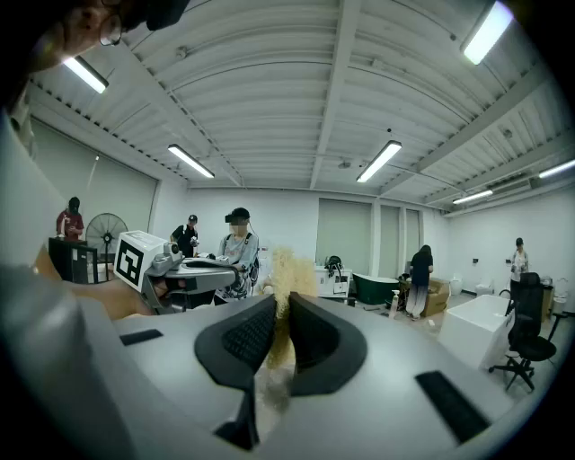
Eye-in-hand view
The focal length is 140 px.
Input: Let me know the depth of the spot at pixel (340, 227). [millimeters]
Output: Around 3520 millimeters.
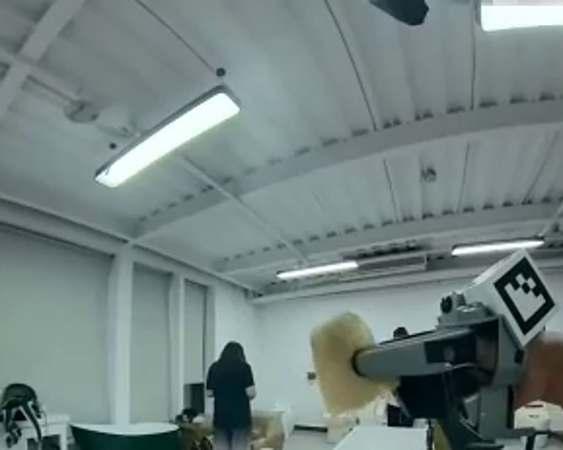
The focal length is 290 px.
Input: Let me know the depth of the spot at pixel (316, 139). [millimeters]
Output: Around 2476 millimeters.
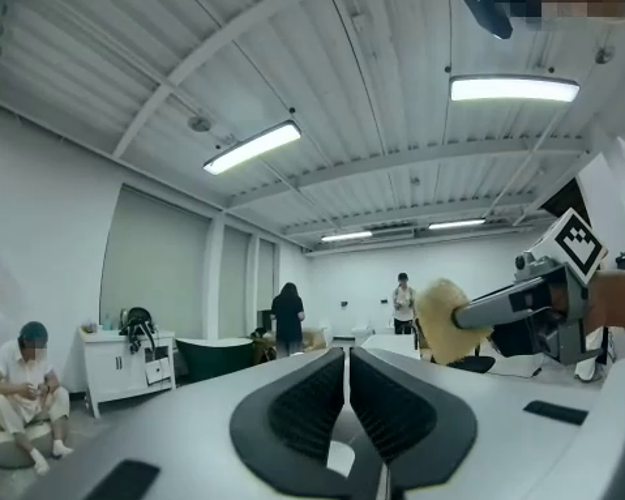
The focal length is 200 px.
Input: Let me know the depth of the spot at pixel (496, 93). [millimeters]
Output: Around 818 millimeters.
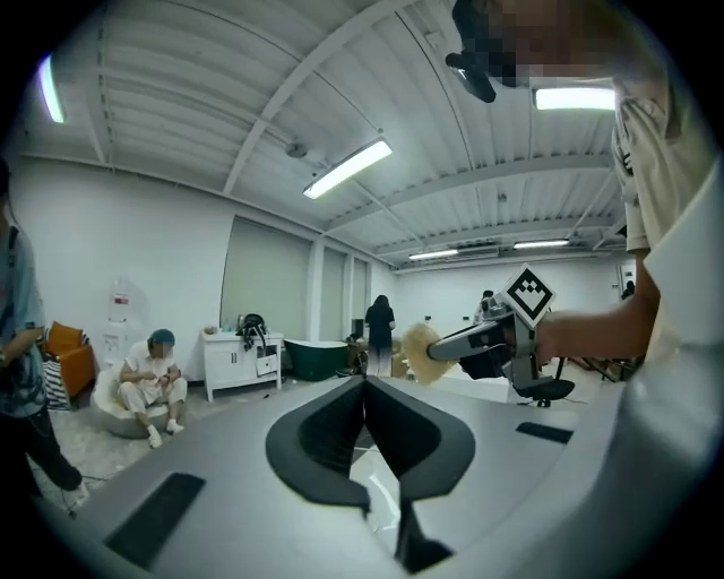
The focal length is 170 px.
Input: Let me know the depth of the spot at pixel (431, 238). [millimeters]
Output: Around 3597 millimeters.
